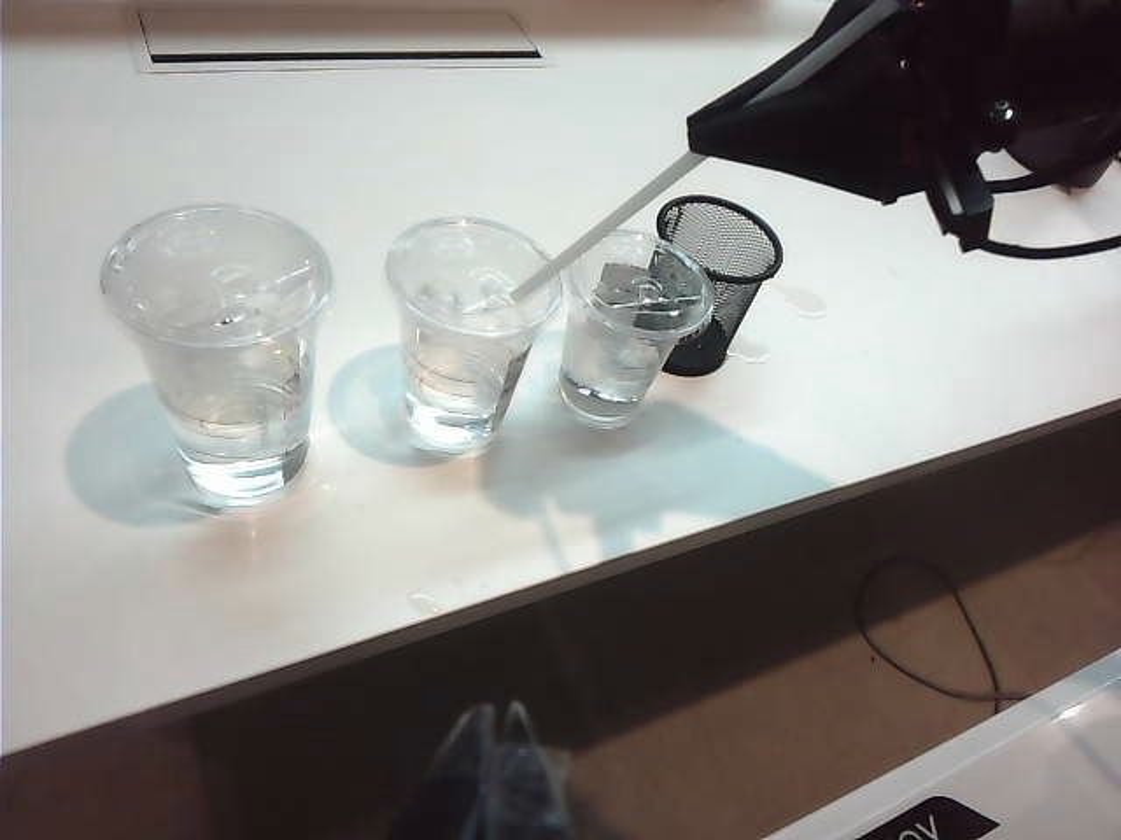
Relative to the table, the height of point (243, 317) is 14.4 cm.
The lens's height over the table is 41.5 cm.
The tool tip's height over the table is 31.8 cm.
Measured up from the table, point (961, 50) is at 30.7 cm.
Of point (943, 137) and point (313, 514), point (943, 137) is higher.
